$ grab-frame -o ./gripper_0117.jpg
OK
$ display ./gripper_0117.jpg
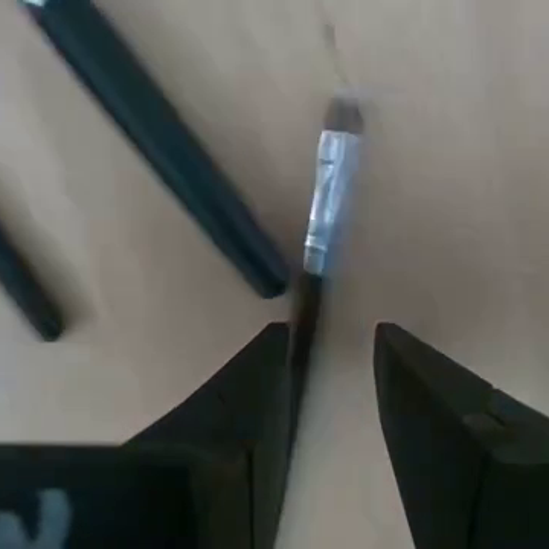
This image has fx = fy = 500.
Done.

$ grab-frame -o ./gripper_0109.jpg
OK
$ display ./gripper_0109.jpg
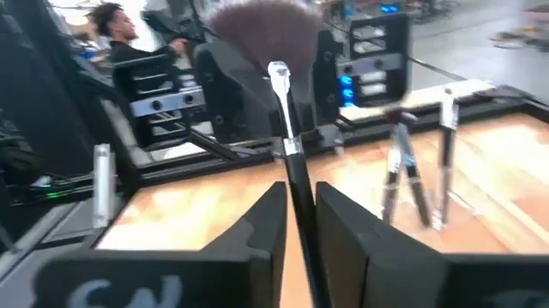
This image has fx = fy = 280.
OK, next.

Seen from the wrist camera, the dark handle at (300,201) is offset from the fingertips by 0.1 centimetres to the left.
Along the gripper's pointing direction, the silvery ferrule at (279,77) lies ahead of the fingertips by 2.3 centimetres.
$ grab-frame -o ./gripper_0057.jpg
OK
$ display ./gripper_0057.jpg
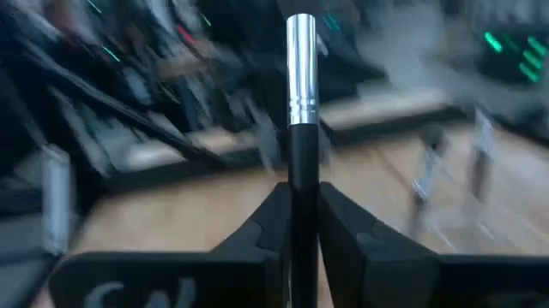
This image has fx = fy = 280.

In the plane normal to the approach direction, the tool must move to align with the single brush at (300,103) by 0.1 centimetres to the left and 3.8 centimetres up.
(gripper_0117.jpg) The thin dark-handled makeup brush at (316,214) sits 3.2 centimetres from the gripper's fingertips.
